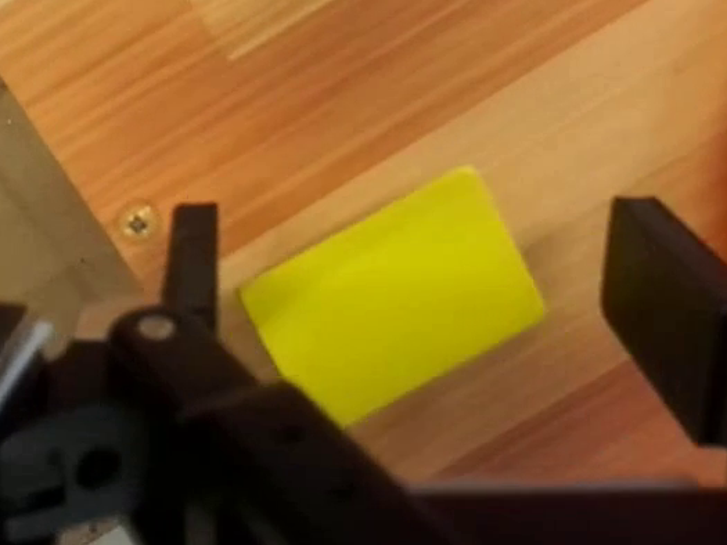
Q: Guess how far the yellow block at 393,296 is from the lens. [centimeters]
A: 19.0cm.
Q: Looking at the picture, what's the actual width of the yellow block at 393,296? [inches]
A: 1.4in.
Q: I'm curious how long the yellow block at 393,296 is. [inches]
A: 2.0in.
